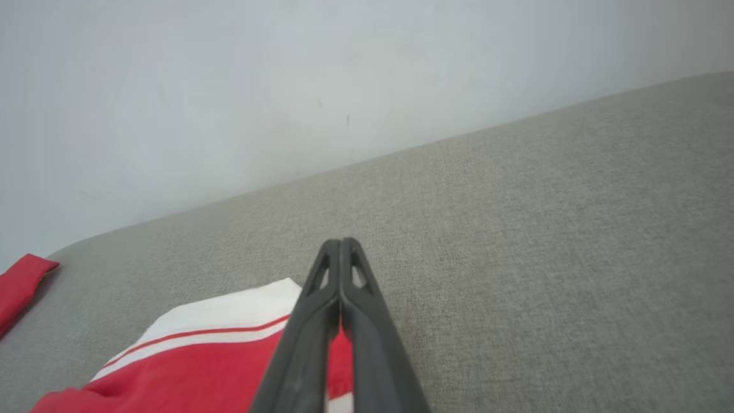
Question: Range to the point at (667, 360) (millimeters)?
Answer: ~132 millimeters

Question: Next, the distance between the point at (77, 22) and the point at (519, 325). Answer in millimeters.
Answer: ~616 millimeters

Question: how much further is the point at (670, 5) than the point at (502, 240) from the cam
Answer in millimeters.
Answer: ~160 millimeters

Question: Of the point at (509, 70) and the point at (519, 325), is the latter farther from the camera? Write 1 for yes and 0 for no.
Answer: 0

Question: Find the distance between the point at (61, 23) and the camera. Answer in millimeters.
Answer: ~398 millimeters

Question: Could you estimate how far the point at (77, 22) is from the camera (millimeters)?
Answer: ~398 millimeters

